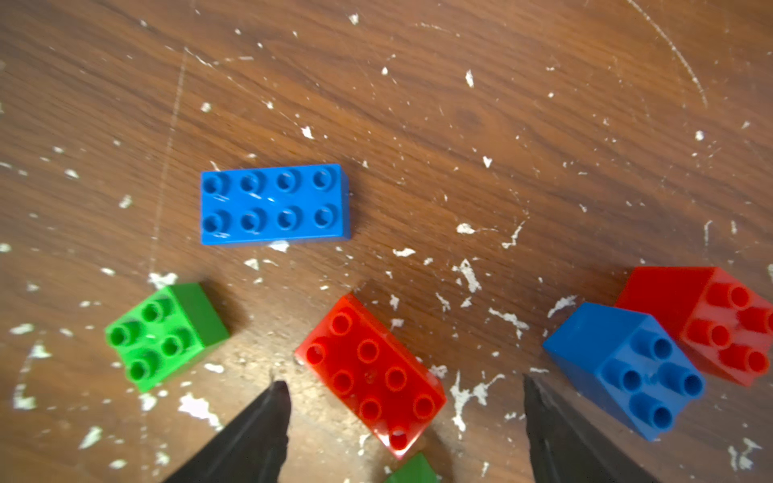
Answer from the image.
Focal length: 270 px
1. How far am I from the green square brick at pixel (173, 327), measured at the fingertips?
103 millimetres
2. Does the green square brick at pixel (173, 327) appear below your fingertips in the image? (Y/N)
N
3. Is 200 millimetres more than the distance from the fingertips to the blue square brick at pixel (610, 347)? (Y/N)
Y
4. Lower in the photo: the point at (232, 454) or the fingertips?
the point at (232, 454)
